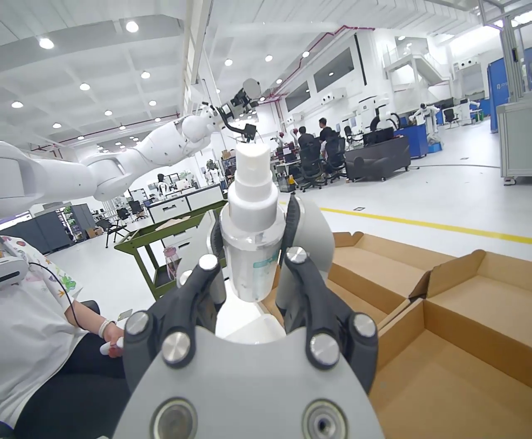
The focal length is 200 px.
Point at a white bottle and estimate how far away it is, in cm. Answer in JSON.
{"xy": [252, 220], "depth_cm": 10.0}
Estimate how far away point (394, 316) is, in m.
0.32
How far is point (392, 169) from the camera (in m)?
3.03
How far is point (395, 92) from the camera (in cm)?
459.9
